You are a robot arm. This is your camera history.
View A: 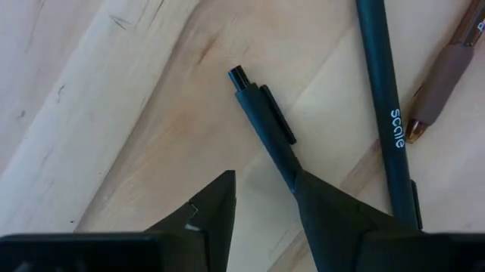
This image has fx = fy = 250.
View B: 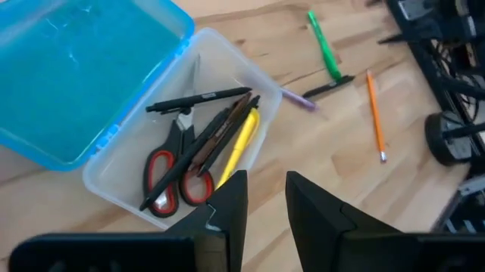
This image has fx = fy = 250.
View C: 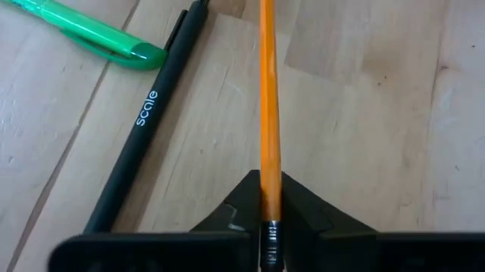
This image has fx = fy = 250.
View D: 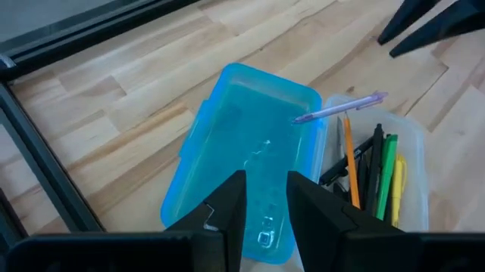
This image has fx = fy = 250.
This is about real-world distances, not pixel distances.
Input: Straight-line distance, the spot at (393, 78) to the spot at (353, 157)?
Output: 15.5 centimeters
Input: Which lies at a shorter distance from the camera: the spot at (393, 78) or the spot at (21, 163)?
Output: The spot at (21, 163)
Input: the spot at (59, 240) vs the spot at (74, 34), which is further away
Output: The spot at (74, 34)
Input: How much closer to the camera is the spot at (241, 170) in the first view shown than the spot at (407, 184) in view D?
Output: 18.0 centimeters
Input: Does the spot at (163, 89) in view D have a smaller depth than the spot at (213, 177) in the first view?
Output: Nope
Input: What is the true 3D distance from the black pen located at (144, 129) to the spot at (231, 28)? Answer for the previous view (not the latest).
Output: 7.9 centimeters
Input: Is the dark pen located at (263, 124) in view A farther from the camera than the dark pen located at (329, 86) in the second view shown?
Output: Nope
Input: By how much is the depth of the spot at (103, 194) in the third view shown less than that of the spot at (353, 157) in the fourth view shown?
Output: 18.8 centimeters
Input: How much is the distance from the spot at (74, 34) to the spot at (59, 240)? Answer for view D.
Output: 42.1 centimeters
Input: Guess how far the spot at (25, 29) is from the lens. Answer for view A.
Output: 9.9 centimeters
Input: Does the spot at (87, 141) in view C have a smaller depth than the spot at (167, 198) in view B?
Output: Yep
